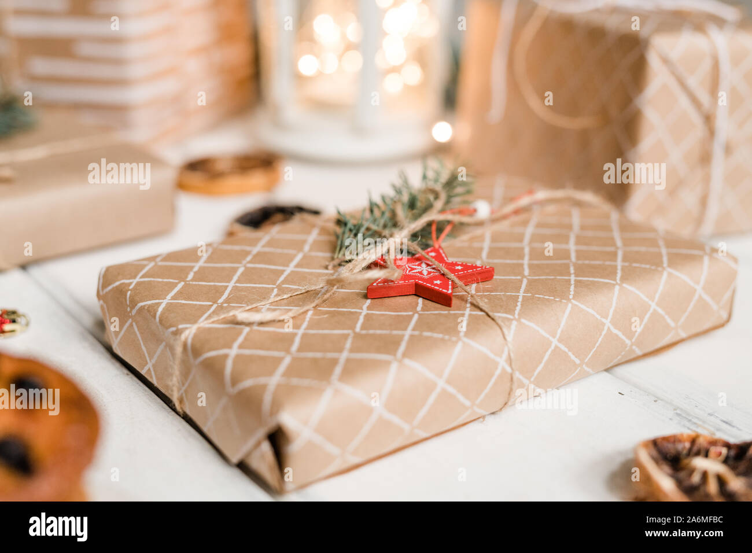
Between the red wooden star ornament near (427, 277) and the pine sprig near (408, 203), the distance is 0.060 m.
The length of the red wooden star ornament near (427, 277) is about 0.044 m.
